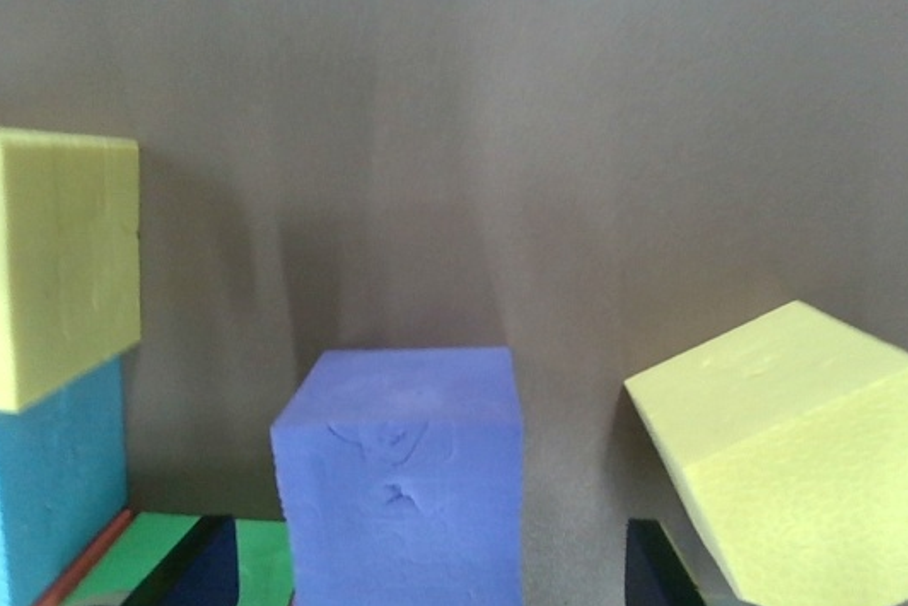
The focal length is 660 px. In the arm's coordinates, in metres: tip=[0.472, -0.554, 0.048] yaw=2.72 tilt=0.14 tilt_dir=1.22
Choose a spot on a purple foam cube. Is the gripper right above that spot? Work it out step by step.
Purple foam cube: at (401, 490)
Going straight down, the gripper lands at: (431, 556)
Gap right in the image ~ -0.005 m
Gap up in the image ~ 0.023 m
Image right, in the arm's axes = (cos(yaw), sin(yaw)) = (cos(2.72), sin(2.72)) = (-0.912, 0.409)
Image up, in the arm's axes = (-sin(yaw), cos(yaw)) = (-0.409, -0.912)
Move = gap right * image right + gap up * image up = -0.005 * (-0.912, 0.409) + 0.023 * (-0.409, -0.912) = (-0.005, -0.023) m
Target = tip + move = (0.472, -0.554) + (-0.005, -0.023) = (0.467, -0.577) m
Length of the move = sqrt((-0.005)**2 + (-0.023)**2) = 0.024 m
Lined up (within 0.02 m)? 0.024 >= 0.02, so no
